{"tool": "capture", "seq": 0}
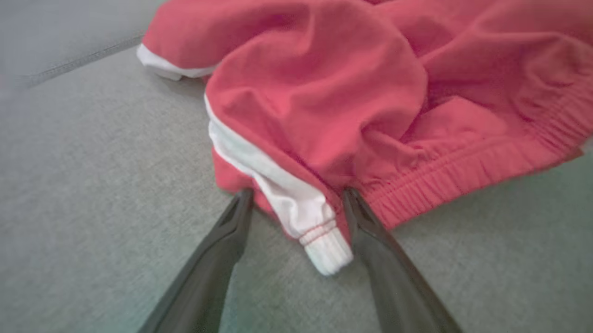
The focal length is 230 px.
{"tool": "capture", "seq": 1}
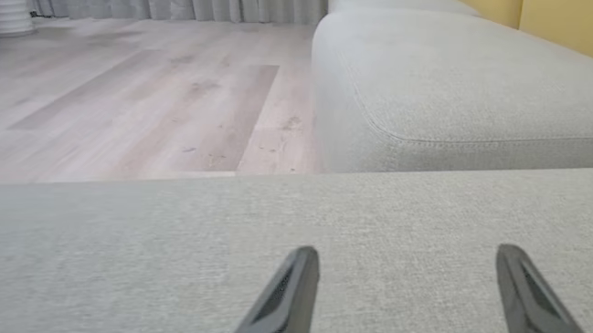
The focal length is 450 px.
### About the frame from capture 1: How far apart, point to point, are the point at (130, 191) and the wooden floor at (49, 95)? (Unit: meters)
1.766 m

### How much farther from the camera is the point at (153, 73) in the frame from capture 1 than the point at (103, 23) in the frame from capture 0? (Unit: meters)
1.791 m

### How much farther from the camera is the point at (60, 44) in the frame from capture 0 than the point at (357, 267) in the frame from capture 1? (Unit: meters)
0.122 m

